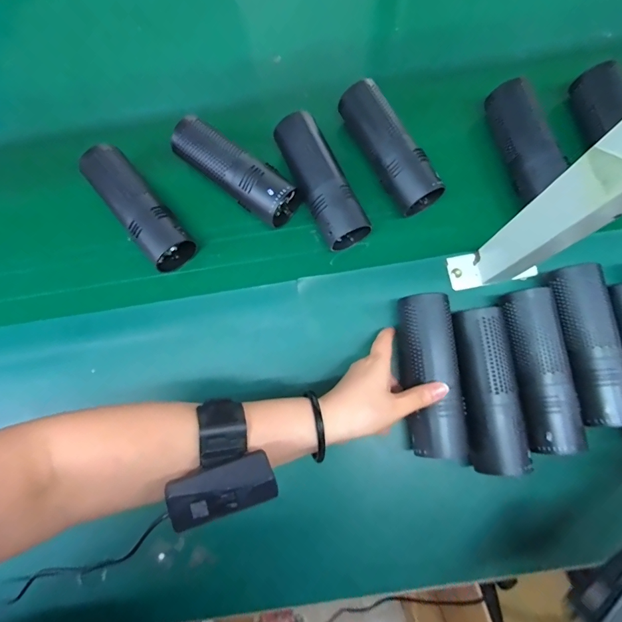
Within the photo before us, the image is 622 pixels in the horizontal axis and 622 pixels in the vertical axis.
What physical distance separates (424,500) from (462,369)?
0.153 m

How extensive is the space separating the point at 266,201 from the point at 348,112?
0.157 m

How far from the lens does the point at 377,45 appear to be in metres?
0.661

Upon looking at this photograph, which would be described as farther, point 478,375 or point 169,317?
point 169,317

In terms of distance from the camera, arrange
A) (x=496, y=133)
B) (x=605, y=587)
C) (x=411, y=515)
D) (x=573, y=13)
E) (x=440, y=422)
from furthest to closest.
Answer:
(x=573, y=13) > (x=496, y=133) > (x=411, y=515) > (x=440, y=422) > (x=605, y=587)

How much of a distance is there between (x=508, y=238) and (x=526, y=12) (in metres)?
0.457

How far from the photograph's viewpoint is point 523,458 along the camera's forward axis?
14.38 inches

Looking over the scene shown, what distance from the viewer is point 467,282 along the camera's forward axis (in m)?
0.445

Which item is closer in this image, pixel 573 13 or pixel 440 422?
pixel 440 422

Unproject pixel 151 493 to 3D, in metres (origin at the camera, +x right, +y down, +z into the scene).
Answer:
(-0.113, 0.129, 0.272)

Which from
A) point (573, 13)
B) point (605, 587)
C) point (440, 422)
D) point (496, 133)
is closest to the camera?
point (605, 587)

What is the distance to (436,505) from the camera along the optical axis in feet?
1.352

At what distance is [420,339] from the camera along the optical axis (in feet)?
1.293

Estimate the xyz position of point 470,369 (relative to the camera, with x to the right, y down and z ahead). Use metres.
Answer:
(0.160, 0.058, 0.386)

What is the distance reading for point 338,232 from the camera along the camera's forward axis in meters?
0.427

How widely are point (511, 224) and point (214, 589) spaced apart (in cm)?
48.1

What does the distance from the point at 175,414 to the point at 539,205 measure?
331 mm

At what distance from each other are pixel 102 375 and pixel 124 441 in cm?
21.1

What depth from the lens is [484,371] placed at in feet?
1.243

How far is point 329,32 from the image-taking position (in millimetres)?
656

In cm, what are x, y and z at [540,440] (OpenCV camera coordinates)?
(22.1, 12.5, 36.9)

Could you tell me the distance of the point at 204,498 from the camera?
25.1 centimetres
